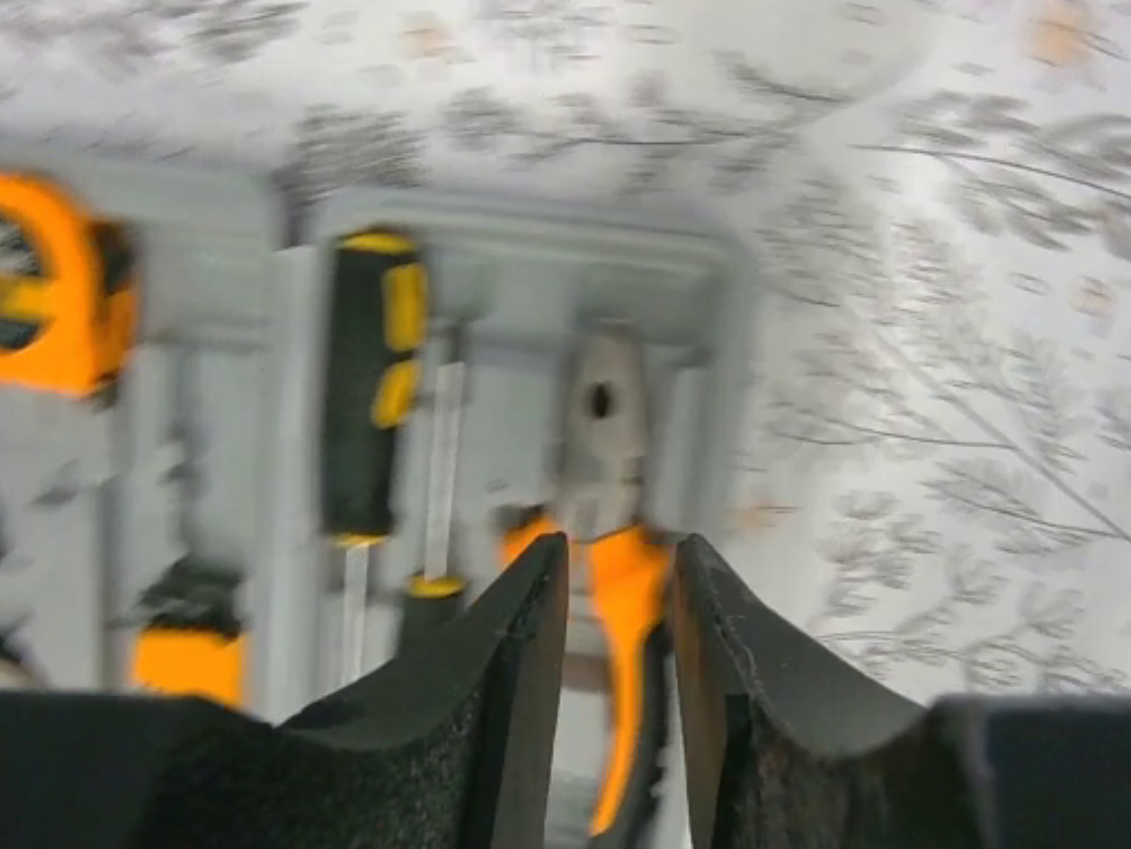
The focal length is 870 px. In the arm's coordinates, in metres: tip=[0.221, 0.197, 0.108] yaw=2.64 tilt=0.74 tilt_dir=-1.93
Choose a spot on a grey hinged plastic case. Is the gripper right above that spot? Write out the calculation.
Grey hinged plastic case: at (523, 272)
Going straight down, the gripper lands at: (665, 471)
Offset right in the image ≈ -0.041 m
Offset up in the image ≈ 0.055 m
Image right, in the arm's axes = (cos(yaw), sin(yaw)) = (cos(2.64), sin(2.64)) = (-0.877, 0.481)
Image up, in the arm's axes = (-sin(yaw), cos(yaw)) = (-0.481, -0.877)
Move = offset right * image right + offset up * image up = -0.041 * (-0.877, 0.481) + 0.055 * (-0.481, -0.877) = (0.010, -0.068) m
Goal = tip + move = (0.221, 0.197) + (0.010, -0.068) = (0.231, 0.129) m
Distance to move = sqrt(0.010^2 + (-0.068)^2) = 0.069 m
Lined up (within 0.02 m)? 0.069 >= 0.02, so no
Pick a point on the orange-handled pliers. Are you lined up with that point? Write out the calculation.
Orange-handled pliers: at (618, 558)
Going straight down, the gripper lands at: (665, 471)
Offset right in the image ≈ -0.011 m
Offset up in the image ≈ -0.022 m
Image right, in the arm's axes = (cos(yaw), sin(yaw)) = (cos(2.64), sin(2.64)) = (-0.877, 0.481)
Image up, in the arm's axes = (-sin(yaw), cos(yaw)) = (-0.481, -0.877)
Move = offset right * image right + offset up * image up = -0.011 * (-0.877, 0.481) + (-0.022) * (-0.481, -0.877) = (0.020, 0.014) m
Goal = tip + move = (0.221, 0.197) + (0.020, 0.014) = (0.241, 0.211) m
Distance to move = sqrt(0.020^2 + 0.014^2) = 0.024 m
Lined up (within 0.02 m)? 0.024 >= 0.02, so no
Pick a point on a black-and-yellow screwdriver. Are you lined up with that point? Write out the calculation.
Black-and-yellow screwdriver: at (381, 276)
Going straight down, the gripper lands at: (665, 471)
Offset right in the image ≈ -0.074 m
Offset up in the image ≈ 0.052 m
Image right, in the arm's axes = (cos(yaw), sin(yaw)) = (cos(2.64), sin(2.64)) = (-0.877, 0.481)
Image up, in the arm's axes = (-sin(yaw), cos(yaw)) = (-0.481, -0.877)
Move = offset right * image right + offset up * image up = -0.074 * (-0.877, 0.481) + 0.052 * (-0.481, -0.877) = (0.040, -0.081) m
Goal = tip + move = (0.221, 0.197) + (0.040, -0.081) = (0.261, 0.116) m
Distance to move = sqrt(0.040^2 + (-0.081)^2) = 0.090 m
Lined up (within 0.02 m)? 0.090 >= 0.02, so no
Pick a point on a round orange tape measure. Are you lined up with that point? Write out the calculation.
Round orange tape measure: at (21, 281)
Going straight down, the gripper lands at: (665, 471)
Offset right in the image ≈ -0.177 m
Offset up in the image ≈ 0.052 m
Image right, in the arm's axes = (cos(yaw), sin(yaw)) = (cos(2.64), sin(2.64)) = (-0.877, 0.481)
Image up, in the arm's axes = (-sin(yaw), cos(yaw)) = (-0.481, -0.877)
Move = offset right * image right + offset up * image up = -0.177 * (-0.877, 0.481) + 0.052 * (-0.481, -0.877) = (0.130, -0.131) m
Goal = tip + move = (0.221, 0.197) + (0.130, -0.131) = (0.351, 0.066) m
Distance to move = sqrt(0.130^2 + (-0.131)^2) = 0.185 m
Lined up (within 0.02 m)? 0.185 >= 0.02, so no
